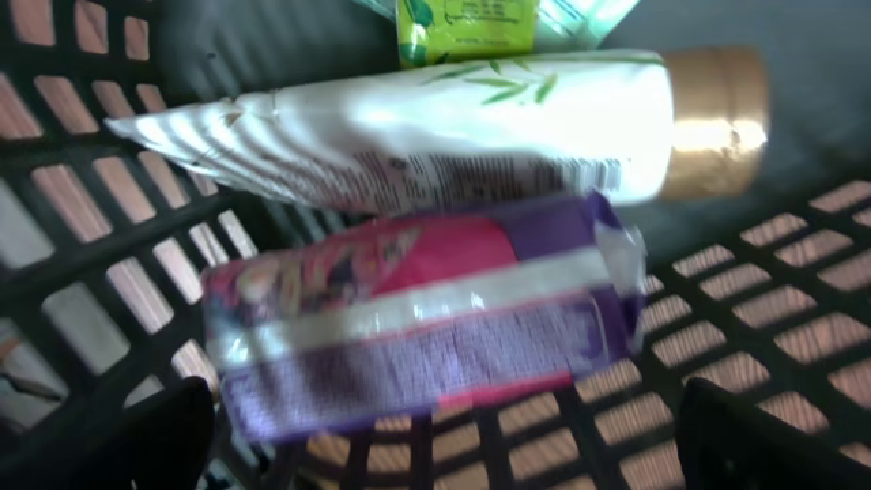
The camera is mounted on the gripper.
1. How much do I need to move up or down, in my own frame, to center the gripper on the packet at (433, 312)? (Unit: meters)
Up: 0.007 metres
2. how much to move the arm left or right and up or down so it lines up with the green pack
A: right: 0.006 metres; down: 0.072 metres
B: right: 0.006 metres; up: 0.072 metres
B
3. What is the depth gap between the gripper fingertips and the green pack, along the approach direction only?
A: 0.185 metres
B: 0.102 metres
C: 0.031 metres
D: 0.056 metres
B
4. From this vantage point, how far off is the packet at (433, 312)?
A: 0.059 metres
B: 0.114 metres
C: 0.219 metres
B
